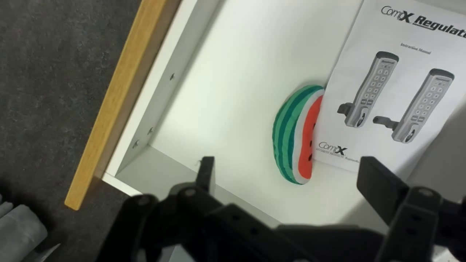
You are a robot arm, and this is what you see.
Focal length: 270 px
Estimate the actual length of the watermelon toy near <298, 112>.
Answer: Approximately 12.1 cm
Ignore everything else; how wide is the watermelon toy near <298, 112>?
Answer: Approximately 4.7 cm
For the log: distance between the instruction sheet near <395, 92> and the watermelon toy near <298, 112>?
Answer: Approximately 12.3 cm
